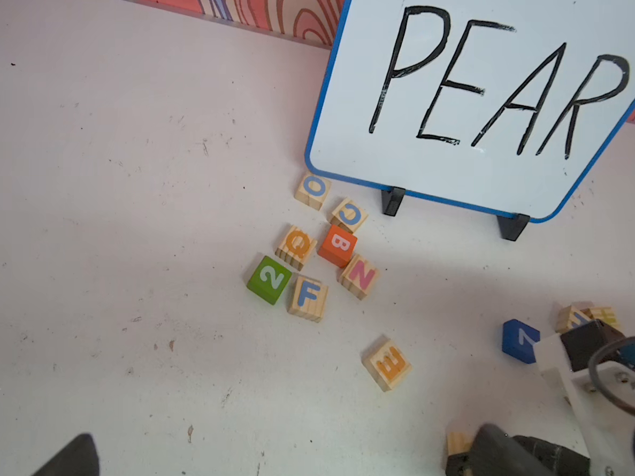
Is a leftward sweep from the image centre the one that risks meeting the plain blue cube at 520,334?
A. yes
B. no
B. no
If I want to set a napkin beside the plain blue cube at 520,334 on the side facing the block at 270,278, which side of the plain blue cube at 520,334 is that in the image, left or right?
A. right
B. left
B. left
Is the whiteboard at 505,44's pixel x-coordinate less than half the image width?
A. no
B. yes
A. no
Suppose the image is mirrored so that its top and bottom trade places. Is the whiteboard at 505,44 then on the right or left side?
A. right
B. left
A. right
